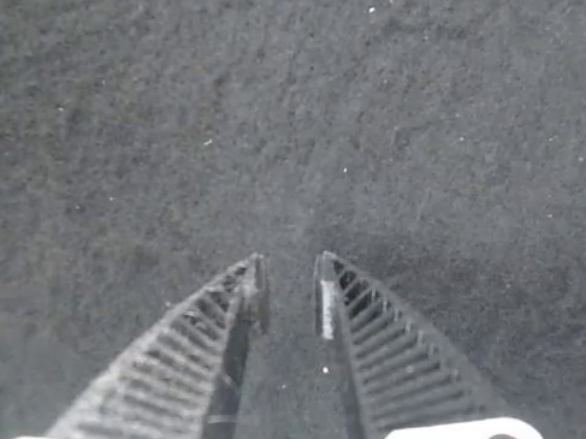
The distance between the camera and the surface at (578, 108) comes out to 13 cm.
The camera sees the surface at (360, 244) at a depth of 14 cm.
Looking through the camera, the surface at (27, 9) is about 14 cm away.
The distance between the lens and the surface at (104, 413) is 9 cm.
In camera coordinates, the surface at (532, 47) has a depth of 13 cm.
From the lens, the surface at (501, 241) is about 14 cm away.
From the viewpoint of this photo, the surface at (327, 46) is 14 cm away.
